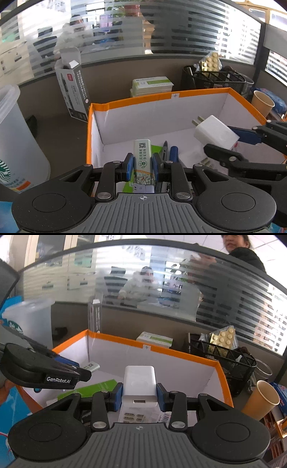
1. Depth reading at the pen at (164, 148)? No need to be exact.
10 inches
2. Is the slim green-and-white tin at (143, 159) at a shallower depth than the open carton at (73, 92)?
yes
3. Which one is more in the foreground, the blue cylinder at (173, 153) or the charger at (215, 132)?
the charger
